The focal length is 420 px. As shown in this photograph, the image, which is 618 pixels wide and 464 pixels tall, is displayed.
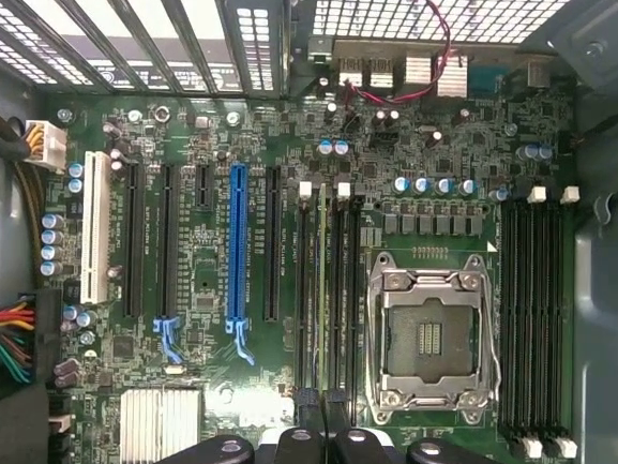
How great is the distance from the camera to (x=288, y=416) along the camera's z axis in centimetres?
24.9

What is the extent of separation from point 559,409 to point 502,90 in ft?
0.660

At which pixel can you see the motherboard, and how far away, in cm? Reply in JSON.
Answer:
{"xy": [209, 342], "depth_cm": 25.0}

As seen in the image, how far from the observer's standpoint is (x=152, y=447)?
0.771 ft

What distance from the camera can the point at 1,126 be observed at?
0.211 metres

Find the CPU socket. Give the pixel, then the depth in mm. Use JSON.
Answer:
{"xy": [428, 327], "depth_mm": 255}

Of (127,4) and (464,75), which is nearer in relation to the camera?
(127,4)

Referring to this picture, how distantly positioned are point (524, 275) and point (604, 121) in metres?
0.097

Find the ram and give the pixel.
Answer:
(321, 288)

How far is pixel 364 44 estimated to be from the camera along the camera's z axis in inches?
9.10

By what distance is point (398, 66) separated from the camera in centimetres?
25.0

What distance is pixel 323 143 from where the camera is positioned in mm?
252

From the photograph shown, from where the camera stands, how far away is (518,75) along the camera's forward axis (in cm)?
25.4

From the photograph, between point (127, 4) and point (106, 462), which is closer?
point (127, 4)

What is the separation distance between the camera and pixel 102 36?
0.619 ft

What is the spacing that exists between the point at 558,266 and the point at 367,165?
5.22 inches

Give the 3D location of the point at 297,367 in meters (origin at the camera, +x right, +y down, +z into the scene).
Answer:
(-0.007, 0.081, 0.250)

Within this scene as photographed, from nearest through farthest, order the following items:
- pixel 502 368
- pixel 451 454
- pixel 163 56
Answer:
pixel 451 454, pixel 163 56, pixel 502 368

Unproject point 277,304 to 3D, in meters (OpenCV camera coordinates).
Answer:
(-0.019, 0.044, 0.252)
